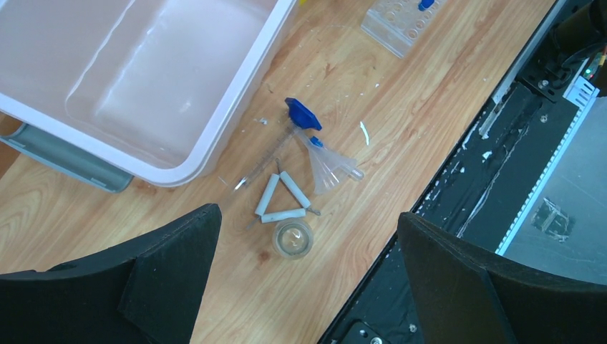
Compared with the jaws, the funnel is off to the right.
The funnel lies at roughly 406 millimetres from the camera.
